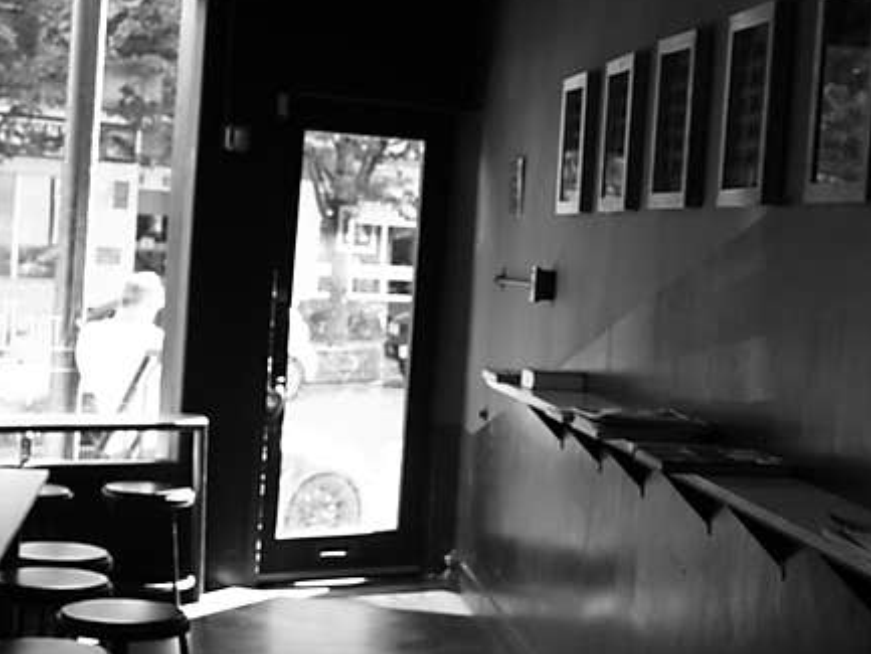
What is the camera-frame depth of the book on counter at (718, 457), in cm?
413.7
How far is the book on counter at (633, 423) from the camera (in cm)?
473.0
